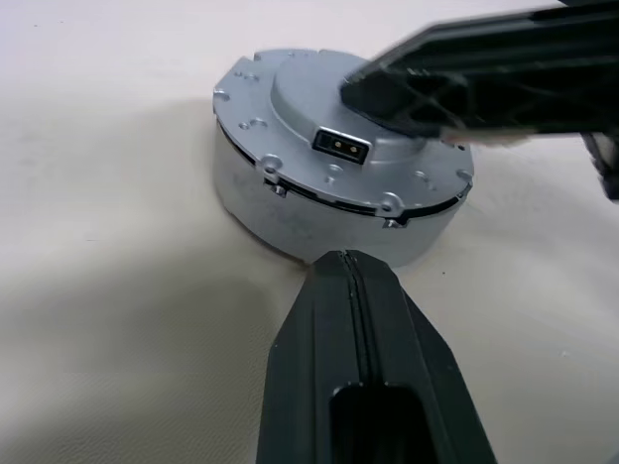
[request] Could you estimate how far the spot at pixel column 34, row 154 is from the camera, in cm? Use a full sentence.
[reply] The depth of the spot at pixel column 34, row 154 is 13.9 cm.
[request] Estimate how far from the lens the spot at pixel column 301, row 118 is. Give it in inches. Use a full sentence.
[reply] From the lens, the spot at pixel column 301, row 118 is about 4.6 in away.
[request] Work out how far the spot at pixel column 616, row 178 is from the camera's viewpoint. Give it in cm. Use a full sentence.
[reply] The spot at pixel column 616, row 178 appears at a camera distance of 10.0 cm.
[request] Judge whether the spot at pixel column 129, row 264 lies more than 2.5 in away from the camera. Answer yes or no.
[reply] Yes
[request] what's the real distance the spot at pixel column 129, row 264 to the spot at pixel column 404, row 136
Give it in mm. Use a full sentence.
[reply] The estimated distance from the spot at pixel column 404, row 136 to the spot at pixel column 129, row 264 is 91 mm.
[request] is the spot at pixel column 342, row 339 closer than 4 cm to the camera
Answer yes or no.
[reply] No
